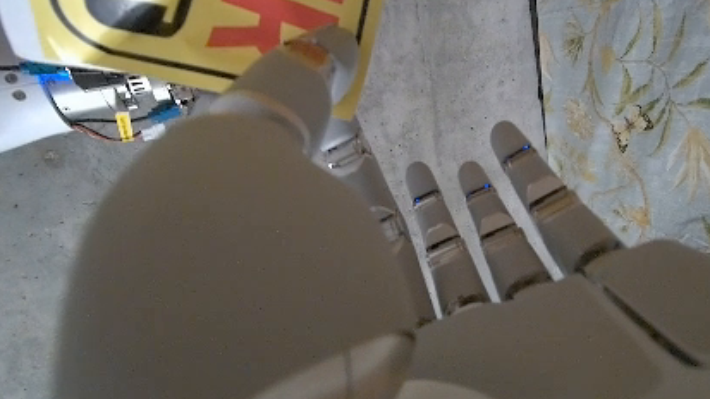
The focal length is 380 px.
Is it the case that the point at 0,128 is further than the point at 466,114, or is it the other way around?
the point at 466,114

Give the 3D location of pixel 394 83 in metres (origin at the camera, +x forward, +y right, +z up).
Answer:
(0.807, 0.089, 0.223)

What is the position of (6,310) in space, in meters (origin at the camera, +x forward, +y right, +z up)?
(0.793, -0.603, -0.183)

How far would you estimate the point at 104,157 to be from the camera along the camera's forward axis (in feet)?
2.42

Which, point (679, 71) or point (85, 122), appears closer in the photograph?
point (85, 122)

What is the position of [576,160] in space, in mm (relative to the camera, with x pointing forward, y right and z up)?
(689, 436, 71)

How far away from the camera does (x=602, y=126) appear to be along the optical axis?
1.967 ft

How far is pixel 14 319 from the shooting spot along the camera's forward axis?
80.1 cm

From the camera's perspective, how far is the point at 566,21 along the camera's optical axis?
62.6 centimetres

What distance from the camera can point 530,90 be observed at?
0.87m

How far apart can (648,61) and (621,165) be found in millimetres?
165

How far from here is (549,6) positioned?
2.151 ft

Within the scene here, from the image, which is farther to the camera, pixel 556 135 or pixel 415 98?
pixel 415 98

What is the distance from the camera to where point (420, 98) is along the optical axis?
0.83m

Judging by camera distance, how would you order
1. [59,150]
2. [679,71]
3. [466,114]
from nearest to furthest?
[679,71] < [59,150] < [466,114]

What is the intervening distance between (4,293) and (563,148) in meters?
1.06

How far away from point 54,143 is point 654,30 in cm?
92.6

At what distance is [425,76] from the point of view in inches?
32.04

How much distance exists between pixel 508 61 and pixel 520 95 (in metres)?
0.08

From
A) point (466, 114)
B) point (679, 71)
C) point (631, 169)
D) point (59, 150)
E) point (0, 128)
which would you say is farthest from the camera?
point (466, 114)

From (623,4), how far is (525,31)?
0.33m

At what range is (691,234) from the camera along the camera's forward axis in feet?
1.54

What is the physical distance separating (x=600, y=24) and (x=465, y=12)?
0.30 metres
